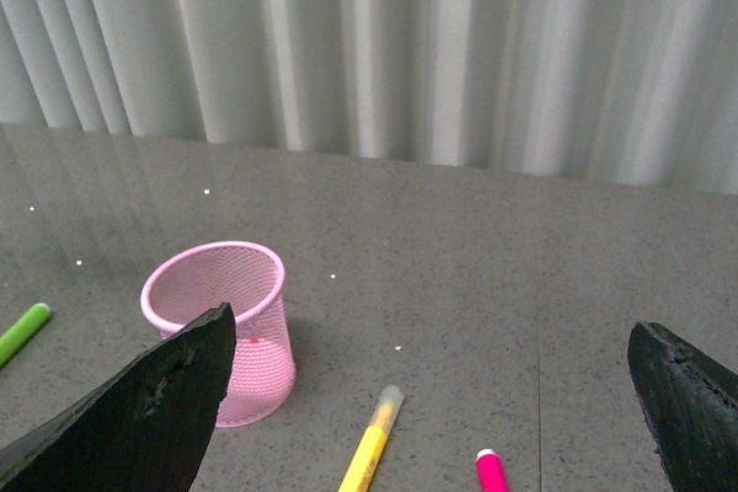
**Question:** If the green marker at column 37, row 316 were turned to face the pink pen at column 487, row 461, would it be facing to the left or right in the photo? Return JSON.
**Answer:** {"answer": "right"}

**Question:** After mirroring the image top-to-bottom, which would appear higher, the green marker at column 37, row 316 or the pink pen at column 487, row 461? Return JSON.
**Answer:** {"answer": "the pink pen"}

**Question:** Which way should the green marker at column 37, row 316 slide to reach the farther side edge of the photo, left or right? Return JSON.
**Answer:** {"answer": "right"}

